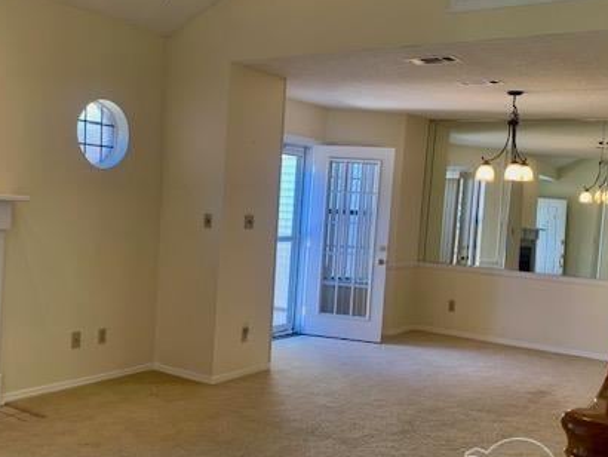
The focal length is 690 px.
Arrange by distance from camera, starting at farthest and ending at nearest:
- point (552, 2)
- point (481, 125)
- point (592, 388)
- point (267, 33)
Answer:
1. point (481, 125)
2. point (592, 388)
3. point (267, 33)
4. point (552, 2)

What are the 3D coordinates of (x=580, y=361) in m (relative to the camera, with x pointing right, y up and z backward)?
(2.73, -1.32, -7.12)

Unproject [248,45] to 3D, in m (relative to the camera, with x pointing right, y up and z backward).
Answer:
(-0.41, 1.34, -5.09)

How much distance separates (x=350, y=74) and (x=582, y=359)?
12.8 feet

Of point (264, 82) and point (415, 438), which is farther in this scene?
point (264, 82)

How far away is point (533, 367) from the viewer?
6688 millimetres

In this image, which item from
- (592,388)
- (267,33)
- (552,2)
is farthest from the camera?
(592,388)

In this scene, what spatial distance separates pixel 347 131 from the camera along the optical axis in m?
7.73

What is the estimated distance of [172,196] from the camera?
18.0 ft

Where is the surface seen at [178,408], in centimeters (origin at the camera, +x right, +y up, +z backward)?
(-84, -121, -457)

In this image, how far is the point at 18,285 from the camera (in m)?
4.48

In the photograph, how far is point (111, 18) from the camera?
197 inches

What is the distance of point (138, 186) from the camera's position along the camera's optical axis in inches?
210

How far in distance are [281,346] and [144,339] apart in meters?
1.73

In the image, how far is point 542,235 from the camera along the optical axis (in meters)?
7.90

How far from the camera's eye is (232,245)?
536cm

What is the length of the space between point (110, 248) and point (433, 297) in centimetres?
440

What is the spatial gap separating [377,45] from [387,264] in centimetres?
350

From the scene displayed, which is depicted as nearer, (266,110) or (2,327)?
(2,327)

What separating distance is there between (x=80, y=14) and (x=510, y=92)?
3491 millimetres

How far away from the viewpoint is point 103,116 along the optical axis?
204 inches

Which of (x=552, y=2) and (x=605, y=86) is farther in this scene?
(x=605, y=86)

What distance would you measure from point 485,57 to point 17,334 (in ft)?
11.7
